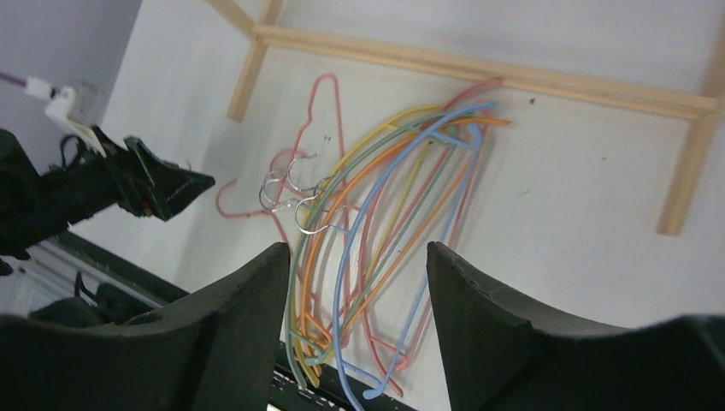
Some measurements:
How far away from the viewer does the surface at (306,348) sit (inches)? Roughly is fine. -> In camera coordinates, the surface at (306,348) has a depth of 21 inches.
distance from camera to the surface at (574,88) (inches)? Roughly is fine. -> The surface at (574,88) has a depth from the camera of 18 inches.
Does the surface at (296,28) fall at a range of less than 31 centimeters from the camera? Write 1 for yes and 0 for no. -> 0
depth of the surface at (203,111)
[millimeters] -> Along the camera's viewing axis, the surface at (203,111) is 618 millimeters out.
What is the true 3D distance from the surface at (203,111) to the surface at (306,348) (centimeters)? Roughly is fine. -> distance from the surface at (203,111) to the surface at (306,348) is roughly 42 centimeters
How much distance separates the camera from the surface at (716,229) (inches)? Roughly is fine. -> From the lens, the surface at (716,229) is about 16 inches away.
